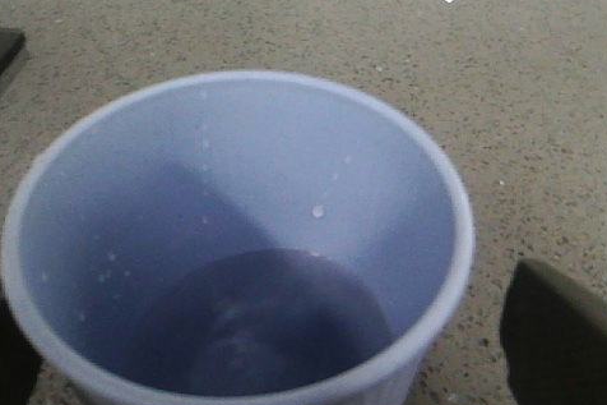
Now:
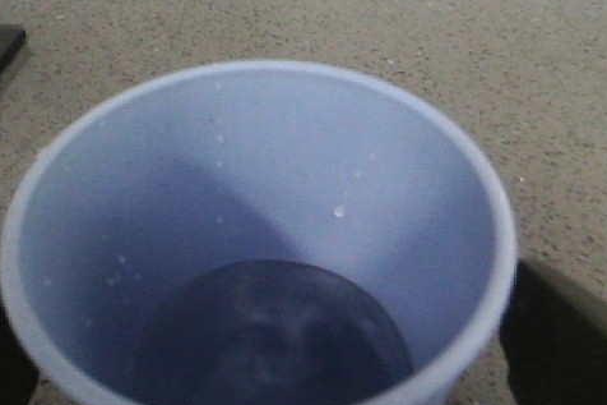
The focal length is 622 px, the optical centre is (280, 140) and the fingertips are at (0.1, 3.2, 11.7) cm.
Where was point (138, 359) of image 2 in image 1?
[130, 347]
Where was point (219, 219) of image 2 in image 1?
[205, 219]
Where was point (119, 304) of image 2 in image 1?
[109, 299]
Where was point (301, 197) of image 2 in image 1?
[282, 198]
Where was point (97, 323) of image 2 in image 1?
[89, 316]
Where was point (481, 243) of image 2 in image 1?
[443, 240]
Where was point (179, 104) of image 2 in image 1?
[167, 111]
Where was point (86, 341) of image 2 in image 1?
[80, 331]
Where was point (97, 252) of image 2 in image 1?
[90, 250]
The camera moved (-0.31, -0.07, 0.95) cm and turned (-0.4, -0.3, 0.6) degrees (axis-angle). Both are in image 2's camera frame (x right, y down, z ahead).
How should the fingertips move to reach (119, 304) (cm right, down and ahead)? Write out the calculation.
Same point in image 1: (109, 299)
Lens distortion: small
With the camera's turn undone = (109, 299) rotated by (0.4, 0.3, -0.6) degrees = (114, 296)
Disparity in y = 296 - 304 = -8 px, too small to triangulate
Depth by eye: about 13.3 cm
Right of the camera = (x - centre x) * depth / focal length = (119 - 280) * 13.3 / 622 = -3.4 cm
Down from the camera = (y - centre y) * depth / focal length = (304 - 140) * 13.3 / 622 = 3.5 cm
From the fingertips = (right, down, depth) - fingertips = (-3.4, 3.5, 13.3) - (0.1, 3.2, 11.7) = (-3.5, 0.3, 1.6) cm
Between the fingers? maybe
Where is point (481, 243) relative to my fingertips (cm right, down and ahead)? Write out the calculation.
Same point in image 1: (443, 240)
Lens distortion: small
With the camera's turn undone = (443, 240) rotated by (0.4, 0.3, -0.6) degrees = (447, 234)
Disparity in x = 447 - 481 = -34 px
Pixels from centre = 447 - 280 = 167 px
Depth = (focal length * move right - pixels from centre * move ahead) / disparity = (622 * (-0.31) - 167 * 0.95) / (-34) = (-192.82 - 158.65) / (-34) = -351.47 / (-34) = 10.3 cm
Right of the camera = (x - centre x) * depth / focal length = (481 - 280) * 10.3 / 622 = 3.3 cm
Down from the camera = (y - centre y) * depth / focal length = (243 - 140) * 10.3 / 622 = 1.7 cm
From the fingertips = (right, down, depth) - fingertips = (3.3, 1.7, 10.3) - (0.1, 3.2, 11.7) = (3.2, -1.5, -1.4) cm
Between the fingers? maybe
